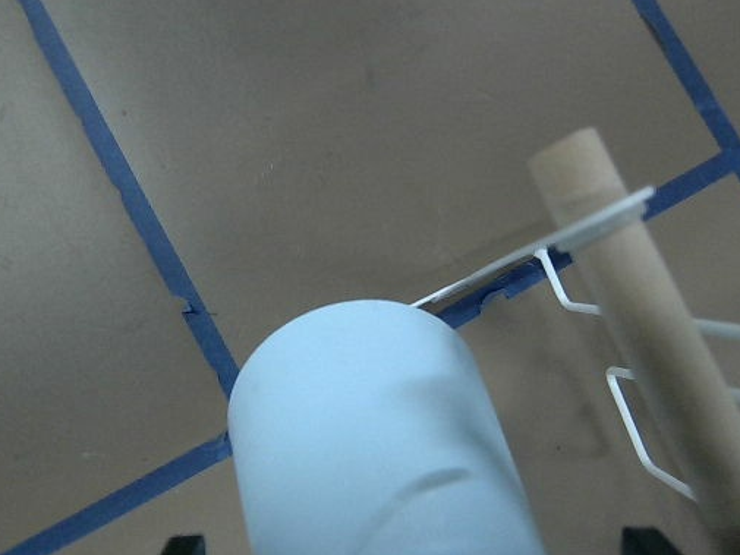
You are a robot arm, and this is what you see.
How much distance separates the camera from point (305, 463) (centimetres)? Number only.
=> 14.8
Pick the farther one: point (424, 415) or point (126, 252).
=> point (126, 252)
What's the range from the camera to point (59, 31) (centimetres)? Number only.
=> 29.8
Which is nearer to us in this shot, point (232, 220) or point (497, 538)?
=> point (497, 538)
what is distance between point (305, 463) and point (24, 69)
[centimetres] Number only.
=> 24.0
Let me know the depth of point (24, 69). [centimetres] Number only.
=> 29.6
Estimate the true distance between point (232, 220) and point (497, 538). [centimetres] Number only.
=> 19.8
